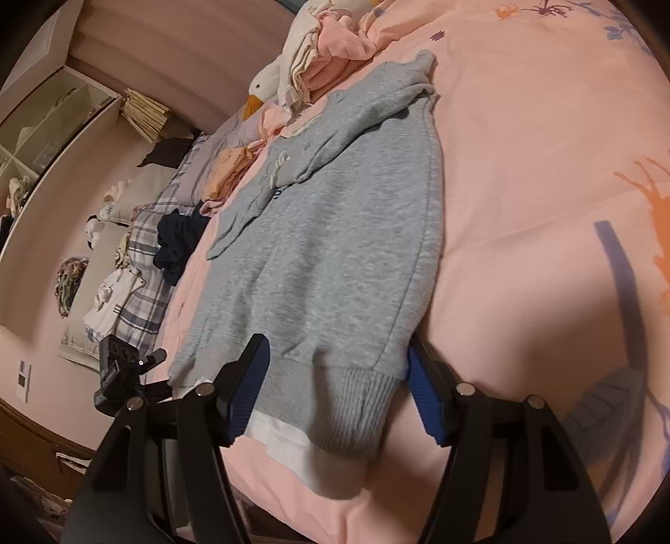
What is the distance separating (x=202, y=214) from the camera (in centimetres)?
74.1

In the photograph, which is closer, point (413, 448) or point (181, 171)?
point (413, 448)

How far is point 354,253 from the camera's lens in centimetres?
16.1

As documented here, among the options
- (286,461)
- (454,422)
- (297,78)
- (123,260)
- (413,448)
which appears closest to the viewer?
(454,422)

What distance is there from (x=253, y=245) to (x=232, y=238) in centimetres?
14.7

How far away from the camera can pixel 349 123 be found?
0.231 meters

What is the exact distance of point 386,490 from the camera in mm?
81

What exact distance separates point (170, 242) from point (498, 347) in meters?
0.834

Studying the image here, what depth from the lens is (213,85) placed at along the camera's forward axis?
1.128 m

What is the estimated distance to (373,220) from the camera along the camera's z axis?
0.522 ft

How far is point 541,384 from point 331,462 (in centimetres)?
9.4

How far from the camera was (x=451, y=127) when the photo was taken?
14.8 cm

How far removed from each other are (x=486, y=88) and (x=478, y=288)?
0.550 ft

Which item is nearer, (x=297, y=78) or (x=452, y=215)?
(x=452, y=215)

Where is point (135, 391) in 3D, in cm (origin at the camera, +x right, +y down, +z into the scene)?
(-31.2, 18.3, 27.6)

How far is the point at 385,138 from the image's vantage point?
0.638 feet

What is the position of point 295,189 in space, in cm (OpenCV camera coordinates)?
(-4.8, -10.2, 29.8)

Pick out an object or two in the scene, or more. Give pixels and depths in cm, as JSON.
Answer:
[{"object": "sweatshirt", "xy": [335, 234], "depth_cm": 18.9}, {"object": "dark garment", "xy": [180, 239], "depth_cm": 68.5}, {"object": "goose plush", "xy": [268, 80], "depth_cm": 74.6}]
